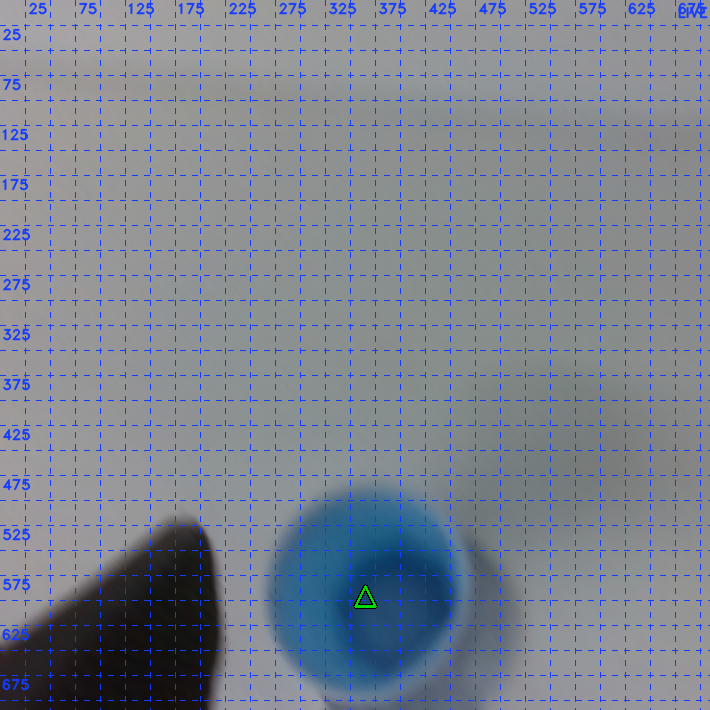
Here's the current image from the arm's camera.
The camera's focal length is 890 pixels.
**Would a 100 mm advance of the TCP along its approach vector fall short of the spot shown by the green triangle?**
yes

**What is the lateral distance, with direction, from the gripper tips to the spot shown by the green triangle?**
left by 35 mm

